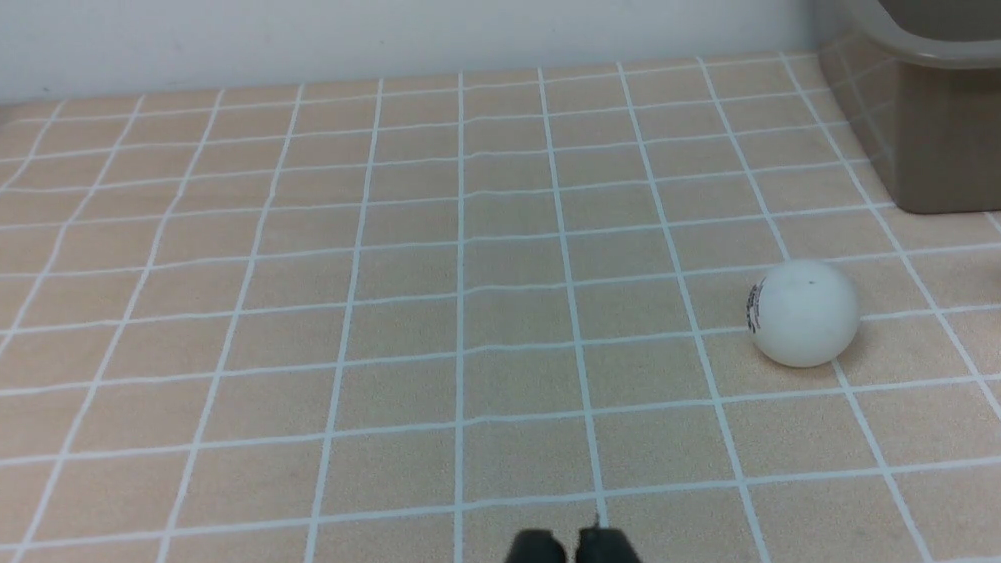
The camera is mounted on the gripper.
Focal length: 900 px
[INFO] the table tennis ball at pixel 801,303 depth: 0.320m
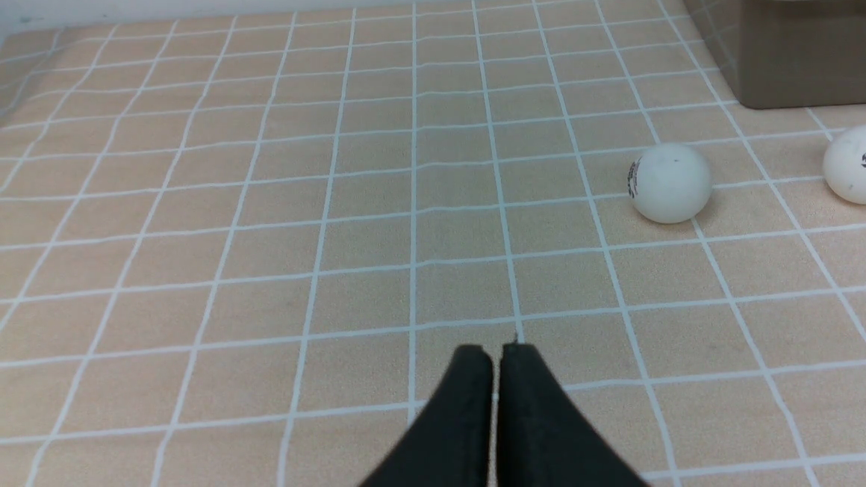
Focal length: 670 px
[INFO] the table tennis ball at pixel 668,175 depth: 0.320m
